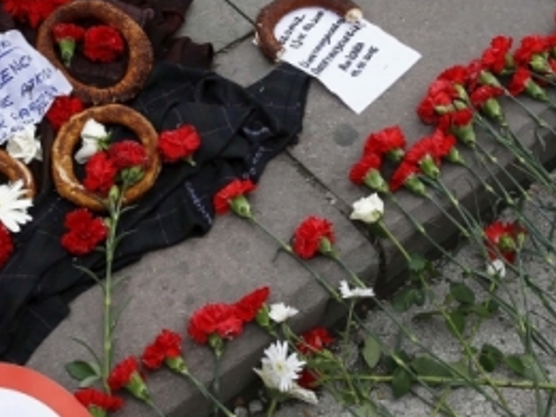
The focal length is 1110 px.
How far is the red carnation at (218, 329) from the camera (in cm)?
252.1
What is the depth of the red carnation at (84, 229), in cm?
265.4
